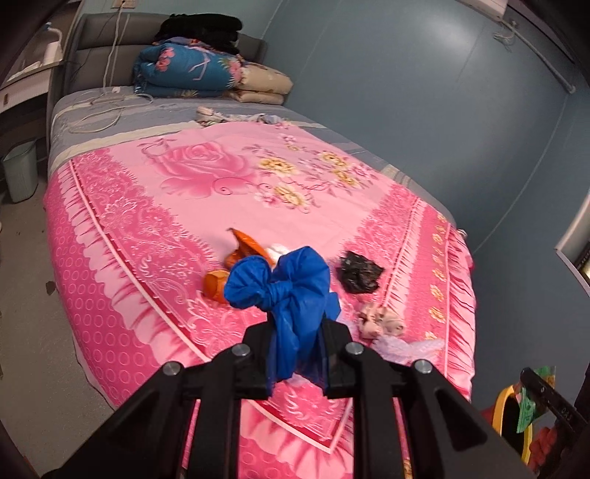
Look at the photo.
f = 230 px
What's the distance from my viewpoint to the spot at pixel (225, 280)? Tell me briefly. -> Estimated at 10.6 in.
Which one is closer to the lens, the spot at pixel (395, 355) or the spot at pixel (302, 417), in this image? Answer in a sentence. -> It looks like the spot at pixel (302, 417) is nearer.
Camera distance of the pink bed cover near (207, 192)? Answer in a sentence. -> That's 17.0 in.
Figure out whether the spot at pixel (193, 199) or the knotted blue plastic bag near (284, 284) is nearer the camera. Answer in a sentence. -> The knotted blue plastic bag near (284, 284) sits closer.
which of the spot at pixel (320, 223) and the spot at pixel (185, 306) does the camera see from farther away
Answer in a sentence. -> The spot at pixel (320, 223) is deeper.
